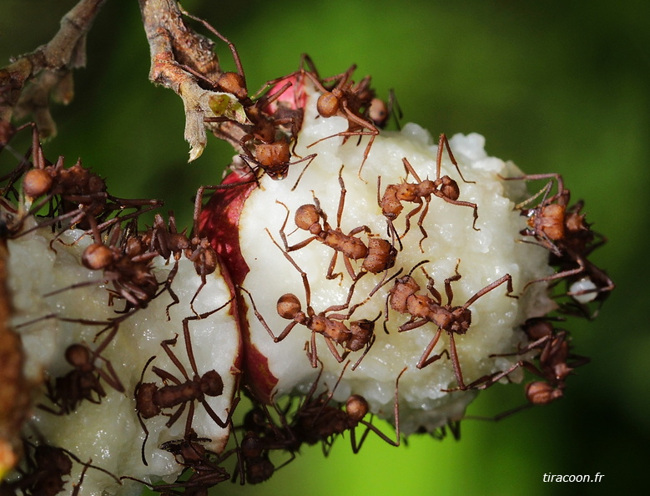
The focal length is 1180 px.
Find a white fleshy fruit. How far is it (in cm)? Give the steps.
Position in the image: (439, 265)
Edges: (251, 195), (524, 336)
Size in the image = √((524 − 251)² + (336 − 195)²) = 307 px
Real size ≈ 2.2 cm
Distance from the camera = focal length × real size / size in the image = 1180 × 2.2 / 307 = 8.5 cm
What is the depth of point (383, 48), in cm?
11.7
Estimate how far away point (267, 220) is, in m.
0.08
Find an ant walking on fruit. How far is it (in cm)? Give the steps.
Position in the image: (180, 388)
Edges: (142, 458), (229, 300)
Size in the image = √((229 − 142)² + (458 − 300)²) = 180 px
Real size ≈ 1.2 cm
Distance from the camera = focal length × real size / size in the image = 1180 × 1.2 / 180 = 7.9 cm
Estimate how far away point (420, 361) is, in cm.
8.1
